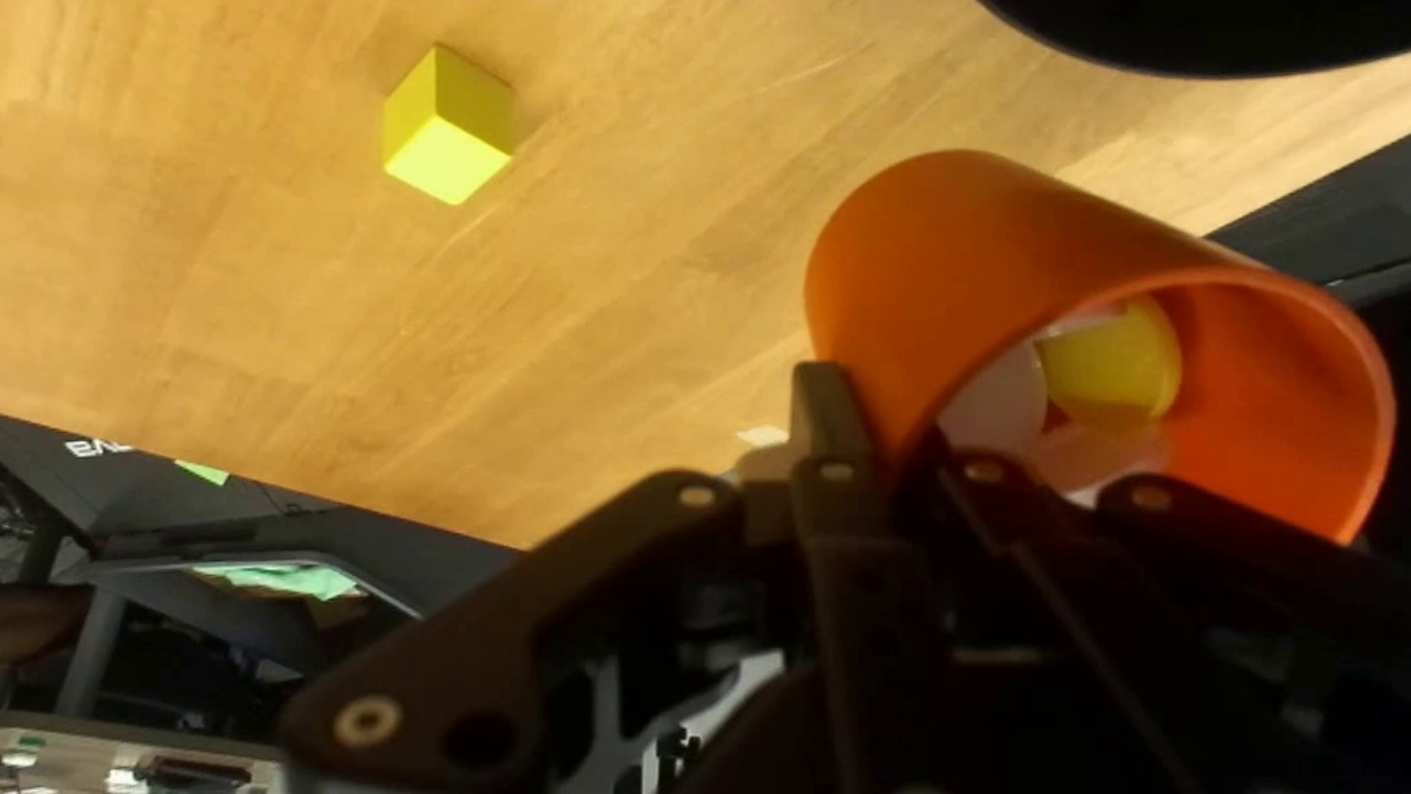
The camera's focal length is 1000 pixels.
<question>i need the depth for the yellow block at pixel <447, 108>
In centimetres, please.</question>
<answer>31 cm</answer>
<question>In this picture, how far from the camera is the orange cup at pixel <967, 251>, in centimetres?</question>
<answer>15 cm</answer>
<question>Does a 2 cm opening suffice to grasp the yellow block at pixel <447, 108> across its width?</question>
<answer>nope</answer>
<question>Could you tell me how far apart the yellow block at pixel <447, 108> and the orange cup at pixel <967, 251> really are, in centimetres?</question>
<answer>20 cm</answer>
